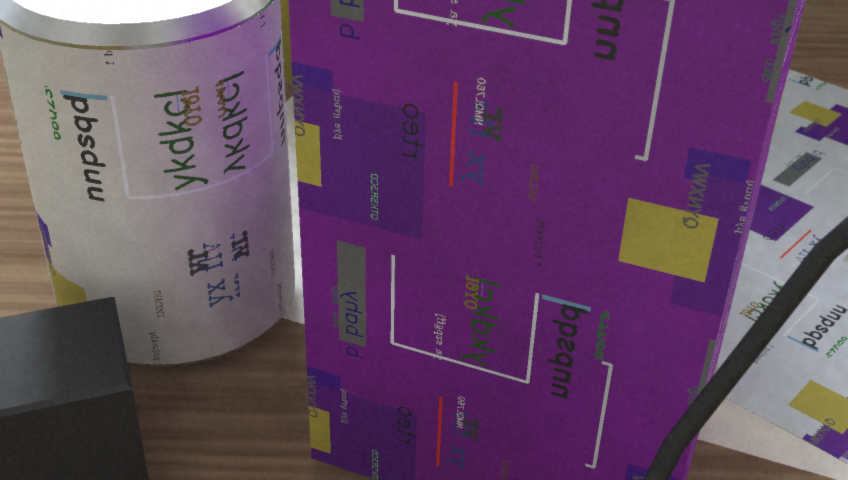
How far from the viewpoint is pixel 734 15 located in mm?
186

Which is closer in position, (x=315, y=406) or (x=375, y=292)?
(x=375, y=292)

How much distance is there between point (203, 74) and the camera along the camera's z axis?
271mm

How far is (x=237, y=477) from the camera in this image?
291 millimetres

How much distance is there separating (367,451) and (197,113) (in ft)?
0.319

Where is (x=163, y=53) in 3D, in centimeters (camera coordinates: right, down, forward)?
(-6.2, -4.5, 26.3)

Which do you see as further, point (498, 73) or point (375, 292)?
point (375, 292)

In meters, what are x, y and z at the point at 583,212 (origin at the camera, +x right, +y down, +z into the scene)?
(0.032, -0.006, 0.219)

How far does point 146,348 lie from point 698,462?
0.158 metres

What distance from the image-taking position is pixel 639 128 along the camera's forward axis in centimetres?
20.4

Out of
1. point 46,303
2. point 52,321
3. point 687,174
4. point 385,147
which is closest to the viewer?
point 687,174

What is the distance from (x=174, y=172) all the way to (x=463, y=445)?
101 mm

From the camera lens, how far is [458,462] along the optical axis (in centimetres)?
27.4

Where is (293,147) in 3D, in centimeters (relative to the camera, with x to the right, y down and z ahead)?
(-5.1, -3.6, 42.8)

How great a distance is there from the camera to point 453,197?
230 mm

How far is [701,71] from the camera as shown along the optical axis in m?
0.194

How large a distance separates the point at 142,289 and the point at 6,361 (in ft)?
0.143

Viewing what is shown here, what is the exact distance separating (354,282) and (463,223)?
1.39 inches

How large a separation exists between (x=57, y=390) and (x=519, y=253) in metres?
0.117

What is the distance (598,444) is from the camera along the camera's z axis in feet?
0.828

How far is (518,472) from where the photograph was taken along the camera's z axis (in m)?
0.268

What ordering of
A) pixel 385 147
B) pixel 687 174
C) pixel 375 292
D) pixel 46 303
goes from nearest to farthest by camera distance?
1. pixel 687 174
2. pixel 385 147
3. pixel 375 292
4. pixel 46 303
